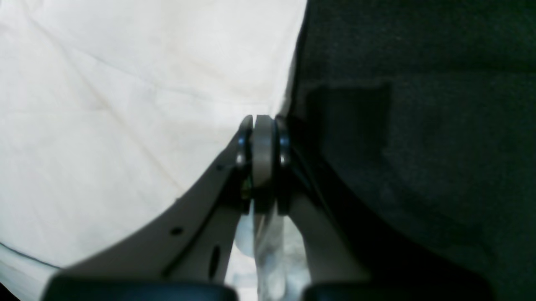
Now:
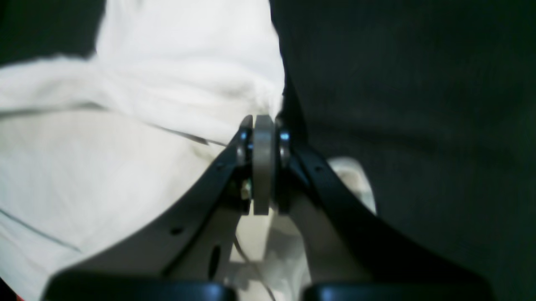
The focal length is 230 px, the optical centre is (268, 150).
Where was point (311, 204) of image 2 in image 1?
on the gripper
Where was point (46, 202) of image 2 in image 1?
[41, 234]
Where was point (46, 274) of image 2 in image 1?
hidden
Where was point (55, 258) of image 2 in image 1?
hidden
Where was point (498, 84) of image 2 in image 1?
out of view
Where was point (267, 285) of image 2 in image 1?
hidden
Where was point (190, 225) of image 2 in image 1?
on the gripper
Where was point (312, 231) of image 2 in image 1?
on the gripper
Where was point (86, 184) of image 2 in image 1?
[72, 209]
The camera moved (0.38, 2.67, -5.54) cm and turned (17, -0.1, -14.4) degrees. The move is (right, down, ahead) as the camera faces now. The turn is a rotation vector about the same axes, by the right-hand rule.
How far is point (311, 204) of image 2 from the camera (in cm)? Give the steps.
Match in image 1: it moves with the camera, so can't triangulate
Estimated depth ≈ 7.5 cm
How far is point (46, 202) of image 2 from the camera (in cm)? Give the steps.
Match in image 1: (41, 234)
Lens distortion: small
With the camera's turn undone = (41, 234) rotated by (-17, 0.1, 14.4) degrees = (-12, 250)
Disparity in x = -12 - 46 = -58 px
Pixels from centre = -12 - 268 = -280 px
Depth = (focal length × move right - pixels from centre × move ahead) / disparity = (230 × 0.38 - (-280) × (-5.54)) / (-58) = (87.4 - 1551.2) / (-58) = -1463.8 / (-58) = 25.2 cm
